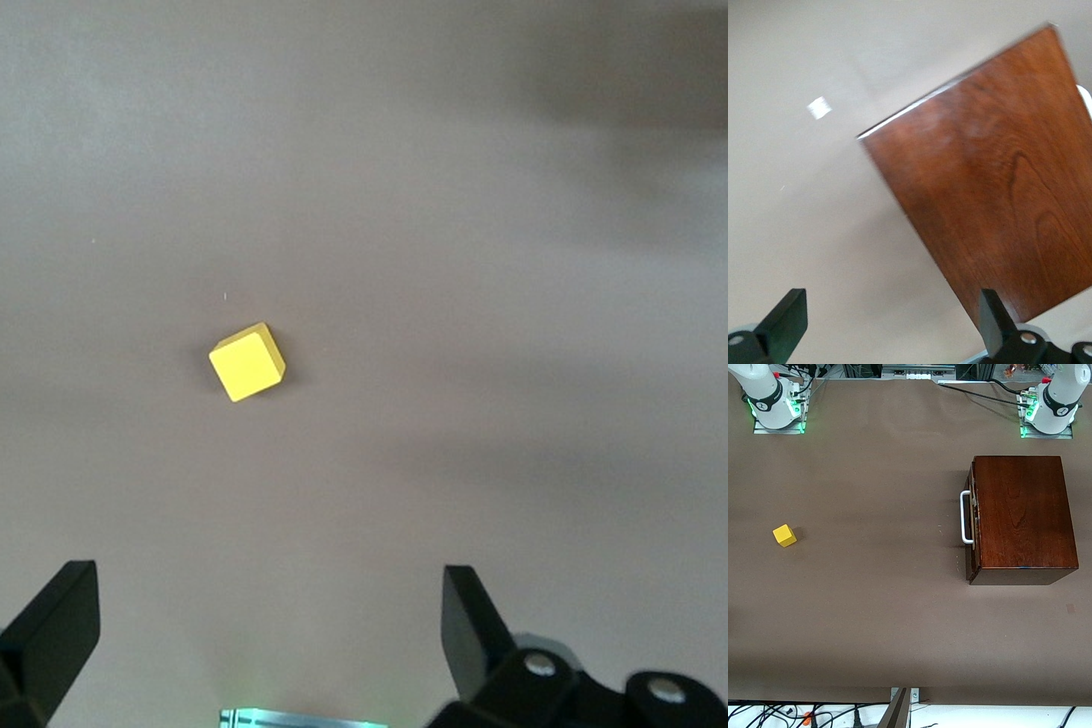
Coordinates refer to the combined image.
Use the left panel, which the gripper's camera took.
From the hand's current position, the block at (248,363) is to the left.
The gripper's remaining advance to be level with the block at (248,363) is 0.36 meters.
